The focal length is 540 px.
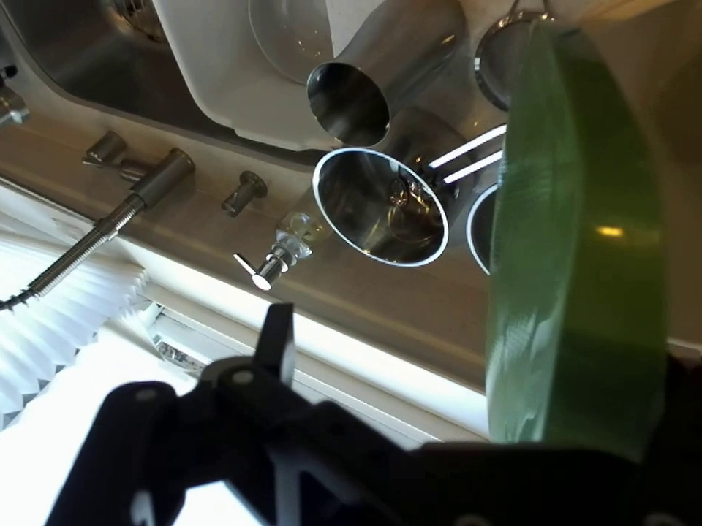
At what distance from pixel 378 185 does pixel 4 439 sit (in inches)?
26.54

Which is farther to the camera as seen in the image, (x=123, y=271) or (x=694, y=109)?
(x=123, y=271)

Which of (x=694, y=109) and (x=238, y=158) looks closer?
(x=694, y=109)

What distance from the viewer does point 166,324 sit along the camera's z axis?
0.978 m

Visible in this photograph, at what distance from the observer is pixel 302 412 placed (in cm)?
9.5

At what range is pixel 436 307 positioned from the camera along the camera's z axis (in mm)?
772

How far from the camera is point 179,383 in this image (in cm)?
79.7

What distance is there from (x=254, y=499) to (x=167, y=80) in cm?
108.4

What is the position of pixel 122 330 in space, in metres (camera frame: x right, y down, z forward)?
(-0.376, 0.111, 0.872)

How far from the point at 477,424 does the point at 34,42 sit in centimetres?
103.4

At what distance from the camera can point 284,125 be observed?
82.9cm

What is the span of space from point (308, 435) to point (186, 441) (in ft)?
0.117

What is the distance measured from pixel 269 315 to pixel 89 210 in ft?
3.229

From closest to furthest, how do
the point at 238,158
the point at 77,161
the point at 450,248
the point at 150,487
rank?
the point at 150,487, the point at 450,248, the point at 238,158, the point at 77,161

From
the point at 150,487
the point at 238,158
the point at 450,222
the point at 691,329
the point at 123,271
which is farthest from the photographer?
the point at 123,271

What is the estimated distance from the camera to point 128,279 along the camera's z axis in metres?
0.943

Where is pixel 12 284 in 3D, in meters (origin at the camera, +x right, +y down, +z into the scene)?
(-0.615, 0.039, 0.959)

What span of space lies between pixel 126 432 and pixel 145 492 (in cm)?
1.4

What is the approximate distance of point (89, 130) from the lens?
106.3 centimetres

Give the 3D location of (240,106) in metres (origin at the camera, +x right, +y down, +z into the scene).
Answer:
(-0.181, -0.256, 0.871)

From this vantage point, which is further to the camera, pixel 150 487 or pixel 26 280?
pixel 26 280

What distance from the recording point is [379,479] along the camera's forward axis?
79 mm

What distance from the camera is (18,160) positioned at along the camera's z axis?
1117mm
